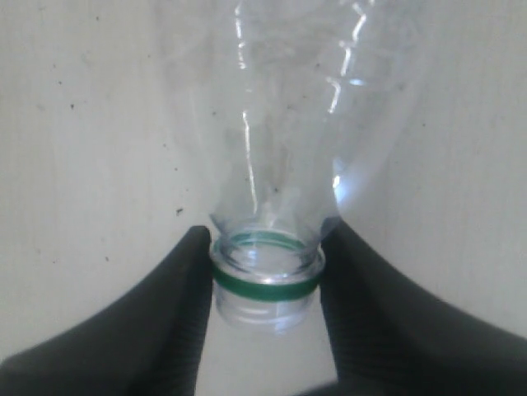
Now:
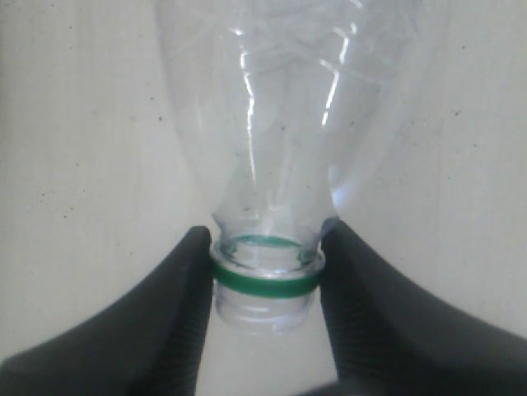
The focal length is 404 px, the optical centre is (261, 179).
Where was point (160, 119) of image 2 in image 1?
[73, 105]
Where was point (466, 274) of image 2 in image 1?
[420, 266]
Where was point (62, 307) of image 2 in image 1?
out of view
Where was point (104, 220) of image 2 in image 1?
[20, 224]
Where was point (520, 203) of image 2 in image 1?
[475, 186]
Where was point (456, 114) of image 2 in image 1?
[404, 89]
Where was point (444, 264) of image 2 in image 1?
[396, 256]
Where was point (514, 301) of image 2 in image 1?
[472, 293]
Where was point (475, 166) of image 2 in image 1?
[426, 147]
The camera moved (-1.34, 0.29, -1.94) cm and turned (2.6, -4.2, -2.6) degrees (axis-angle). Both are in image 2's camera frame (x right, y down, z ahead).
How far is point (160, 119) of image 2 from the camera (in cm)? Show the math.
Same point in image 1: (73, 105)
Lens distortion: small
Corrected for the turn = (73, 105) rotated by (-2.6, 4.2, 2.6) degrees = (112, 118)
Disparity in x = 112 - 160 = -48 px
Pixels from centre = 112 - 261 = -149 px
Depth = (focal length · move right - pixels from centre · move ahead) / disparity = (404 · (-1.34) - (-149) · (-1.94)) / (-48) = (-541.36 - 289.06) / (-48) = -830.42 / (-48) = 17.3 cm
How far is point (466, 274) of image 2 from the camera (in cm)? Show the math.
Same point in image 1: (420, 266)
Lens distortion: small
Corrected for the turn = (420, 266) rotated by (-2.6, 4.2, 2.6) degrees = (453, 297)
Disparity in y = 297 - 274 = 23 px
Pixels from centre = 297 - 179 = 118 px
Depth = (focal length · move down - pixels from centre · move ahead) / disparity = (404 · 0.29 - 118 · (-1.94)) / 23 = (117.16 - (-228.92)) / 23 = 346.08 / 23 = 15.0 cm
